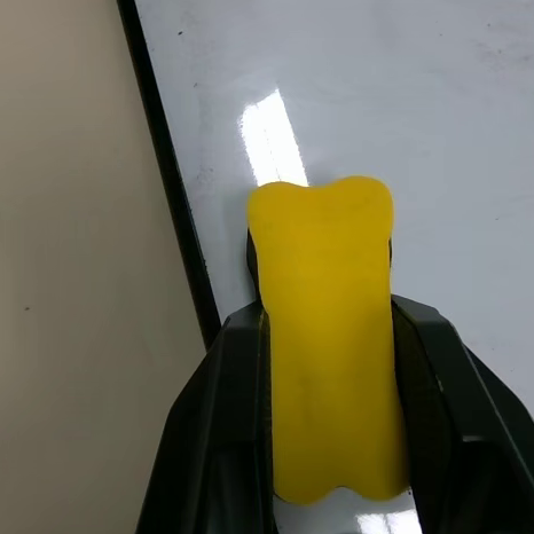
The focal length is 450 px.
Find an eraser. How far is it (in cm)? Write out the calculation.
Position in the image: (327, 332)
Opposite edges: (319, 185), (337, 487)
Span in the image = √((337 - 319)² + (487 - 185)²) = 303 px
True span ≈ 5.9 cm
Depth = focal length × true span / span in the image = 450 × 5.9 / 303 = 8.8 cm
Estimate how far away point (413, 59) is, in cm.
12.0
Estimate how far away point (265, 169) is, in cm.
11.2
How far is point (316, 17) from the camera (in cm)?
11.6
